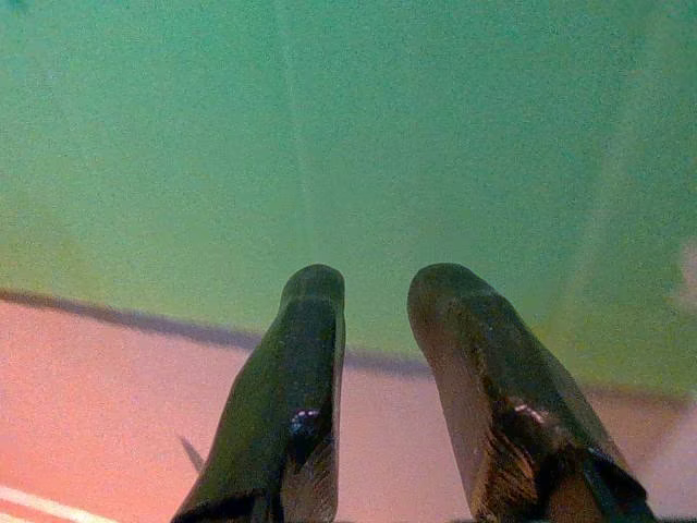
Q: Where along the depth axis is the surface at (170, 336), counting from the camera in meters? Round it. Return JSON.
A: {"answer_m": 0.29}
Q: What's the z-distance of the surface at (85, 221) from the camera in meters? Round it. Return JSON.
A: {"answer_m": 0.24}
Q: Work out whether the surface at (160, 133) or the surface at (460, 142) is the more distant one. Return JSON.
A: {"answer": "surface at (160, 133)"}
